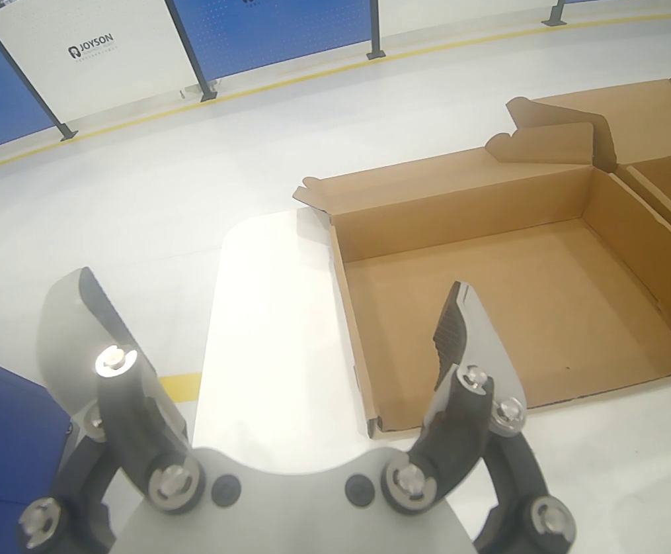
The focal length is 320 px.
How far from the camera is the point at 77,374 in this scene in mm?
74

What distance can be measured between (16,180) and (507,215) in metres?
3.556

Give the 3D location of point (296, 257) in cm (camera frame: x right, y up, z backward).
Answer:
(-5.3, 2.6, -43.2)

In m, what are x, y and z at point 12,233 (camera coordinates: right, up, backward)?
(-2.152, 0.285, -1.804)

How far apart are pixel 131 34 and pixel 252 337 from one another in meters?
3.053

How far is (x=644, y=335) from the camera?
311mm

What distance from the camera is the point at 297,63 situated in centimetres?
259.1

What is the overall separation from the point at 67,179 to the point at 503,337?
2984 millimetres

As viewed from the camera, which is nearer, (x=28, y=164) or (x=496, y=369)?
(x=496, y=369)

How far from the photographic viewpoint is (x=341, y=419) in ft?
0.981

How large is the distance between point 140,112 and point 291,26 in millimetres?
1567

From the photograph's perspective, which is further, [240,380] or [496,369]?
[240,380]

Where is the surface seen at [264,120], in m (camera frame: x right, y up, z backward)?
(-0.517, 1.145, -2.234)

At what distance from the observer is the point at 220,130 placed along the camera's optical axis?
224.5 centimetres

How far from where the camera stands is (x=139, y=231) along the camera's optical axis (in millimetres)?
1651

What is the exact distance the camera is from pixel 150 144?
7.489 feet

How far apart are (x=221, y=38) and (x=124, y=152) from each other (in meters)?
1.183

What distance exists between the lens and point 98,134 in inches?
101.27

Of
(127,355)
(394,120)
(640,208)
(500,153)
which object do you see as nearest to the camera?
(127,355)

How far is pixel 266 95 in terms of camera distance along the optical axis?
2491mm

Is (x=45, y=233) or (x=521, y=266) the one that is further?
(x=45, y=233)

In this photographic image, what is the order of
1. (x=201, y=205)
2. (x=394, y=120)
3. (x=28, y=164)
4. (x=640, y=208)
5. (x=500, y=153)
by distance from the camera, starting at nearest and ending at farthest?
(x=640, y=208) → (x=500, y=153) → (x=201, y=205) → (x=394, y=120) → (x=28, y=164)

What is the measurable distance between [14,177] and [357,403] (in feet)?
11.857
